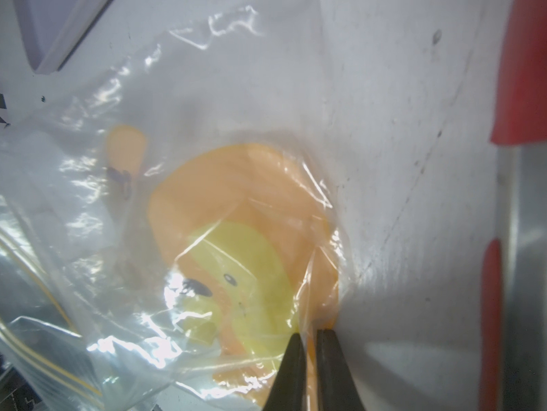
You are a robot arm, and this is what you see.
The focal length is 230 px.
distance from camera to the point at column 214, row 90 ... 9.9 cm
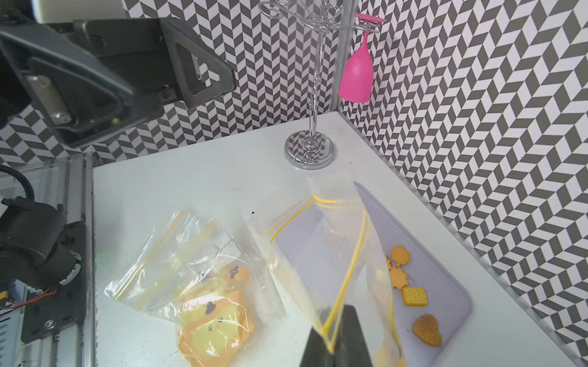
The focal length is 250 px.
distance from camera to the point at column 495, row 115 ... 45.0 cm
